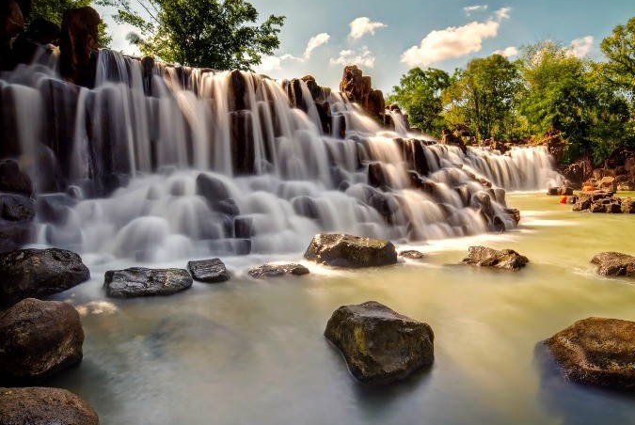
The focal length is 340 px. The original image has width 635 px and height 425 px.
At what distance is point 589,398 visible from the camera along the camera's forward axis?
2.24 m

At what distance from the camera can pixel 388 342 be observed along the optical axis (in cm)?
256

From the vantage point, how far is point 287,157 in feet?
37.1

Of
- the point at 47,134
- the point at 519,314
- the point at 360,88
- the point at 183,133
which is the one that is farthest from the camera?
the point at 360,88

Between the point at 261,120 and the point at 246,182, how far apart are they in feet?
9.59

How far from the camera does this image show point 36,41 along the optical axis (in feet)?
30.6

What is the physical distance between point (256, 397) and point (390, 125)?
18.8 m

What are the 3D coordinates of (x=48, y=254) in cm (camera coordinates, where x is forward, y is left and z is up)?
(452, 358, -56)

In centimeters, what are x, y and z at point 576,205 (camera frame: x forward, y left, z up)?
(1464, -1115, 31)

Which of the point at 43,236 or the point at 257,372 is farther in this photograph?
the point at 43,236

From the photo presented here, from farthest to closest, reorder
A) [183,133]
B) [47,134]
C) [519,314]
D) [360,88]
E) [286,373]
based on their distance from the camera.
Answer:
1. [360,88]
2. [183,133]
3. [47,134]
4. [519,314]
5. [286,373]

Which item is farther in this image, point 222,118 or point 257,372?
point 222,118

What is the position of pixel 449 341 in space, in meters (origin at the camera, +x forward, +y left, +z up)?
(3.08, -1.19, -1.17)

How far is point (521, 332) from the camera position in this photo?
3.25 m

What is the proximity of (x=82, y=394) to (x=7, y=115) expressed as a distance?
7.76m

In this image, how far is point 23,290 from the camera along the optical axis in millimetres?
4006

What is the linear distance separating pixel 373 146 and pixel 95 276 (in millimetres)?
9492

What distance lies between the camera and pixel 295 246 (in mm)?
7205

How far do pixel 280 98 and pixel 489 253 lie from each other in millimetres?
9466

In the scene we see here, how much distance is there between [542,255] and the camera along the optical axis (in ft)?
21.8

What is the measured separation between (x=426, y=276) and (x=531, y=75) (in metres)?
47.8

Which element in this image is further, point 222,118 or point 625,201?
point 625,201

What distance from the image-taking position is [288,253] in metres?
6.97
